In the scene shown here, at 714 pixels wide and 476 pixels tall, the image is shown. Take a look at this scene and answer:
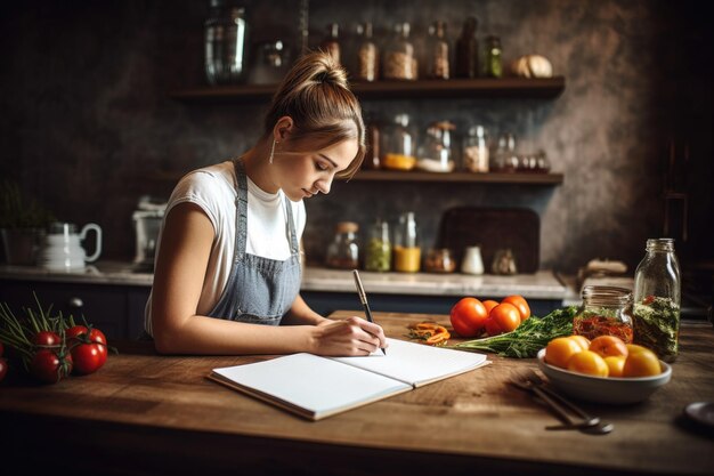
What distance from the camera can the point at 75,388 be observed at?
1195 mm

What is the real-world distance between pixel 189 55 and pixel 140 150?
0.70 meters

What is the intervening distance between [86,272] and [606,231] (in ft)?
9.44

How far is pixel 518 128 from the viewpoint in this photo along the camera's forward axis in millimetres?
3486

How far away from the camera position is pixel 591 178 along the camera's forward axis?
3.43m

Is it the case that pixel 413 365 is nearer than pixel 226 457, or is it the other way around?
pixel 226 457

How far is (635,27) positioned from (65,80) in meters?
3.58

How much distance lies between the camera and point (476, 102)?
352 centimetres

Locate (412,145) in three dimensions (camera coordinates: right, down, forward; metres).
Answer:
(0.32, -0.53, 3.46)

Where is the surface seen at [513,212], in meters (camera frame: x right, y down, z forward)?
(0.91, -0.15, 3.50)

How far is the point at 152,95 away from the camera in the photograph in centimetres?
395

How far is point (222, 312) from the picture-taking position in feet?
5.87

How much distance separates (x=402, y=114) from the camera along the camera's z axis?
11.6 ft

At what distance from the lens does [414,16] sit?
356cm

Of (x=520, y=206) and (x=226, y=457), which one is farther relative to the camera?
(x=520, y=206)

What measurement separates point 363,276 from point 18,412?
2.18 meters

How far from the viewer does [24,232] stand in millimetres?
3461

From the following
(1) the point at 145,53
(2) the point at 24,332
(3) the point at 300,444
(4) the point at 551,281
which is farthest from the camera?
(1) the point at 145,53

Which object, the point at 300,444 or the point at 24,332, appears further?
the point at 24,332

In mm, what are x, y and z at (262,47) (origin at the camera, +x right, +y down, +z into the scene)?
(-561, -1137, 3596)

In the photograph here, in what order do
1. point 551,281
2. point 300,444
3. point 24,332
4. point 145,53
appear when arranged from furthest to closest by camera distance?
point 145,53
point 551,281
point 24,332
point 300,444

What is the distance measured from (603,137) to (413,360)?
2510 mm

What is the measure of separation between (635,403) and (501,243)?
2.37 m
